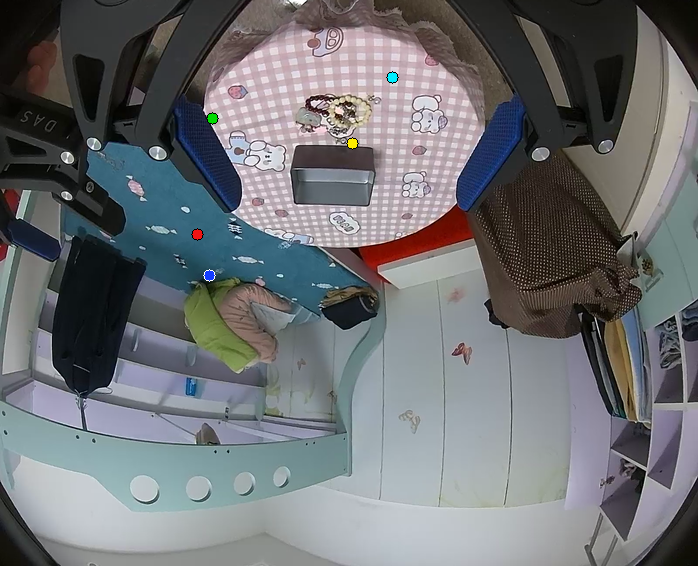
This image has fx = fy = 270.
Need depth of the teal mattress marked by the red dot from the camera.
112.6 centimetres
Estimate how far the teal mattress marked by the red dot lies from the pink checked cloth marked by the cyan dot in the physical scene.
114.3 centimetres
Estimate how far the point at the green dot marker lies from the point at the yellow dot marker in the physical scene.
25.8 centimetres
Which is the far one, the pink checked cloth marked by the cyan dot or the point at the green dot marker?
the point at the green dot marker
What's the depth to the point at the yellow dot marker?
43.2 centimetres
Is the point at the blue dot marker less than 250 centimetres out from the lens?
yep
